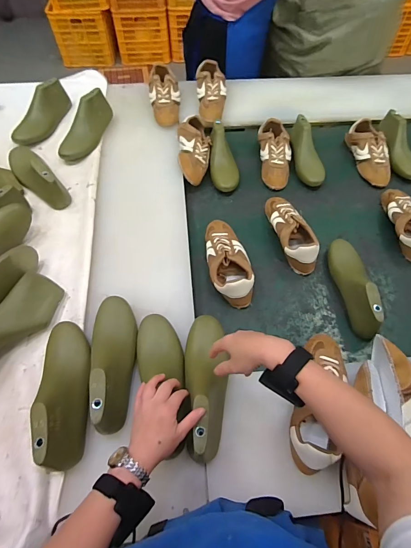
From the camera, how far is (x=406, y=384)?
523 mm

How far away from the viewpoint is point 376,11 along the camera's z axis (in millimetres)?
1095

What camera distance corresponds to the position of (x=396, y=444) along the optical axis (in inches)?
12.64

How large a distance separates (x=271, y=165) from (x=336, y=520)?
2.838 feet

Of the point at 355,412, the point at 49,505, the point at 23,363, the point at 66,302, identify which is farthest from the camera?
the point at 66,302

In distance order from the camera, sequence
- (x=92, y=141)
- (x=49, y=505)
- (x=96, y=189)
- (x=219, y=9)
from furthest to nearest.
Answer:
(x=219, y=9), (x=92, y=141), (x=96, y=189), (x=49, y=505)

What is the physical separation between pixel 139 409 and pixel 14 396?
27.6 centimetres

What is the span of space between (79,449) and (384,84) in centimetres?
151.1

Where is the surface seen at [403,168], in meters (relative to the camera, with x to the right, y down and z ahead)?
(0.621, -0.331, 0.999)

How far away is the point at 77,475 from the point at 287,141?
3.250ft

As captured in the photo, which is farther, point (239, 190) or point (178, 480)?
point (239, 190)

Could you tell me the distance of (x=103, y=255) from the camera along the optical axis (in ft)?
2.551

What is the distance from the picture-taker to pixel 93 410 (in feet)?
1.689

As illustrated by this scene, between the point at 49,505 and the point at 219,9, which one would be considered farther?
the point at 219,9

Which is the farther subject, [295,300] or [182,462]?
[295,300]

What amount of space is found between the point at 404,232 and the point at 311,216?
237 millimetres

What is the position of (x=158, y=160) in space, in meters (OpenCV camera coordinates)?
(-0.137, -0.334, 0.967)

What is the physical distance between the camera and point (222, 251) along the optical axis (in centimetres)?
76.2

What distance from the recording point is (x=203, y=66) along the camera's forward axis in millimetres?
1120

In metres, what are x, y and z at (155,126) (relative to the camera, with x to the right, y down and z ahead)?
(-0.157, -0.471, 1.051)

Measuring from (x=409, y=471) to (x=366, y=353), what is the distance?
1.361 feet

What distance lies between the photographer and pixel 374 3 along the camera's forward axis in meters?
1.070

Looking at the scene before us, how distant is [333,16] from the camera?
43.82 inches
